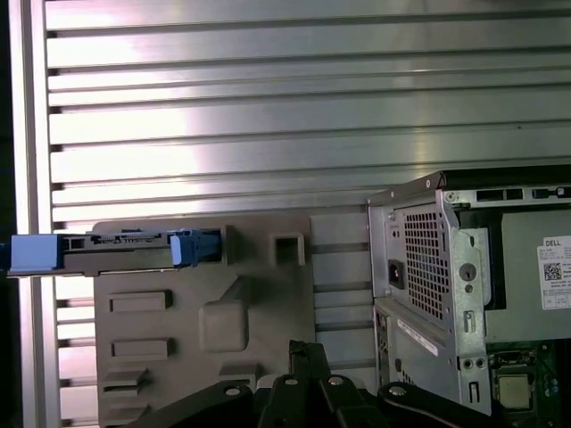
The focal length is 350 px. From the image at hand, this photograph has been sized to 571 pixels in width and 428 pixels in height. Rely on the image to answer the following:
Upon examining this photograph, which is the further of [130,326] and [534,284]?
[130,326]

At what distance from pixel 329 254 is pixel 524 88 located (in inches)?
10.83

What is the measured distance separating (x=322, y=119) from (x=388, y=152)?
0.077 metres

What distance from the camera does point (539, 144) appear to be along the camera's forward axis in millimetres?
372

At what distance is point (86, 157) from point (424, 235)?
1.089 feet

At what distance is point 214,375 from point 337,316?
0.136m

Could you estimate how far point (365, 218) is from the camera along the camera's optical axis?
364mm

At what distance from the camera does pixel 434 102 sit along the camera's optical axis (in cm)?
37.1

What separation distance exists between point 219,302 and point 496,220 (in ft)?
0.558

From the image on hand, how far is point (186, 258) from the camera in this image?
201 mm

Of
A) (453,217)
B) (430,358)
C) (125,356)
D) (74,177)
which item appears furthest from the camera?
(74,177)

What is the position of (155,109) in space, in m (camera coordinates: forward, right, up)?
(0.364, -0.135, 0.113)

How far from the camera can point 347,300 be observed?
361 mm

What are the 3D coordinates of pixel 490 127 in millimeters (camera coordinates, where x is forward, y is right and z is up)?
(372, 217, 96)

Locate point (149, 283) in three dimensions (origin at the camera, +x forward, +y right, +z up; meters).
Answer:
(0.351, -0.136, -0.065)

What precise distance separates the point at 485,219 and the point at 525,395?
25.4 cm

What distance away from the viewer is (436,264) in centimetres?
24.0

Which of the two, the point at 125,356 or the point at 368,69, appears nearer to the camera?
the point at 125,356

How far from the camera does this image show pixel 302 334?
1.162ft

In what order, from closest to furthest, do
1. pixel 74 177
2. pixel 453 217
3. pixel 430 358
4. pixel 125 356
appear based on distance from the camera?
1. pixel 453 217
2. pixel 430 358
3. pixel 125 356
4. pixel 74 177

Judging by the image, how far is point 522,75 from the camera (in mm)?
374

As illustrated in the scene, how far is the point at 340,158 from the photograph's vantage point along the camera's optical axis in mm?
366

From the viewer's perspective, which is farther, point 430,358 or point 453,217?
point 430,358
